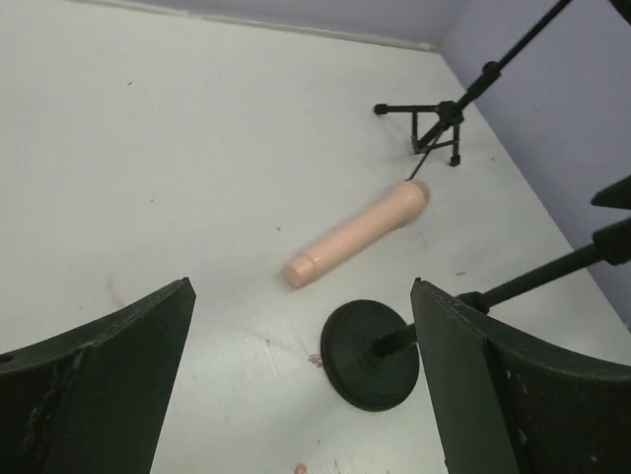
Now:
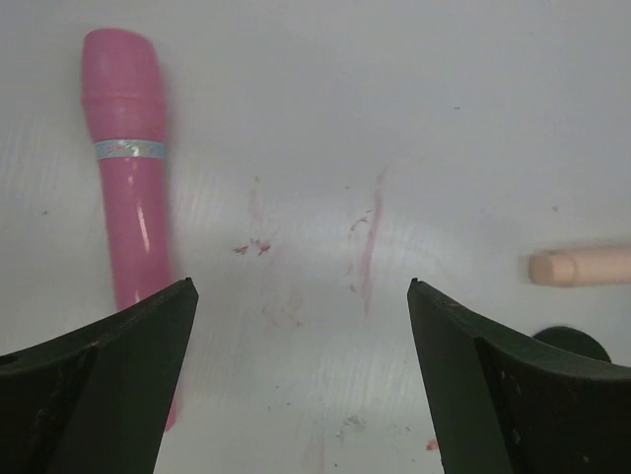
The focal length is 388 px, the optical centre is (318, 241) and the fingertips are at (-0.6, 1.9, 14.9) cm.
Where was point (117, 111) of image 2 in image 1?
out of view
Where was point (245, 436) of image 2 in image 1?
out of view
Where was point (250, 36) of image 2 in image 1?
out of view
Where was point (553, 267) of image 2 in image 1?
[296, 268]
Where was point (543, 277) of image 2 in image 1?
[296, 280]
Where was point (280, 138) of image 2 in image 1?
out of view
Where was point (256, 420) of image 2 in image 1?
out of view
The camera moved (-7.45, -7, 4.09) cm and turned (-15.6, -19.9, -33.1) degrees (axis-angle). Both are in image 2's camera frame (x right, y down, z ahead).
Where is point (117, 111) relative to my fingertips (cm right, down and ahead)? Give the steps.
Match in image 1: out of view, so can't triangulate
Estimated depth ≈ 21.0 cm
Right of the camera ≈ -11.0 cm
Down from the camera ≈ -7.2 cm
From the fingertips = (right, down, depth) - fingertips = (-11.0, -7.2, 21.0) - (-0.6, 1.9, 14.9) = (-10.4, -9.1, 6.1) cm
Between the fingers? no
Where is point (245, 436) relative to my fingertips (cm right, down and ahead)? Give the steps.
Match in image 1: out of view, so can't triangulate
Estimated depth ≈ 27.0 cm
Right of the camera = (x - centre x) * depth / focal length = (245 - 318) * 27.0 / 388 = -5.1 cm
Down from the camera = (y - centre y) * depth / focal length = (436 - 241) * 27.0 / 388 = 13.6 cm
From the fingertips = (right, down, depth) - fingertips = (-5.1, 13.6, 27.0) - (-0.6, 1.9, 14.9) = (-4.5, 11.7, 12.1) cm
Between the fingers? no
